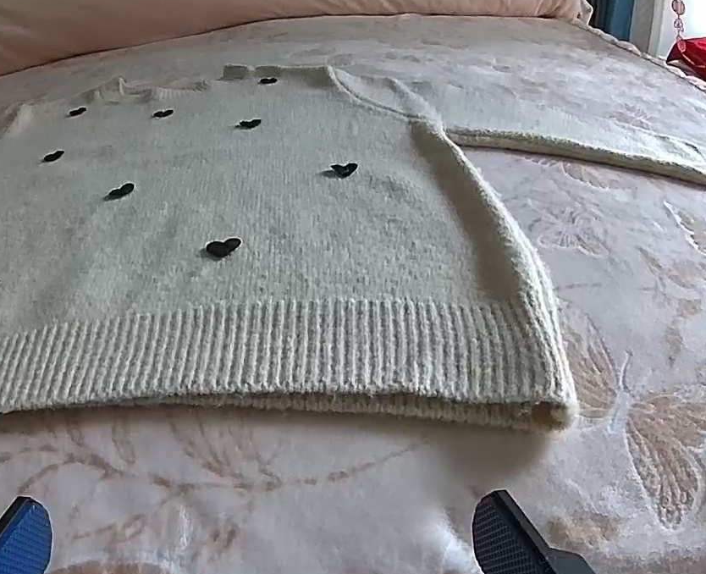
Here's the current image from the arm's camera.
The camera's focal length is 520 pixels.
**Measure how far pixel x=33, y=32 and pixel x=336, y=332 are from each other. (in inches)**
39.2 inches

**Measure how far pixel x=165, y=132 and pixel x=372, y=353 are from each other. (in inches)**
13.7 inches

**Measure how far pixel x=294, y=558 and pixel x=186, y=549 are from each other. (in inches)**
1.6 inches

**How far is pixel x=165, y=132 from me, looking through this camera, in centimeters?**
47.3 centimeters

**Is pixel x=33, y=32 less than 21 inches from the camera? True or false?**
false

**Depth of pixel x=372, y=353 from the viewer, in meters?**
0.243 meters

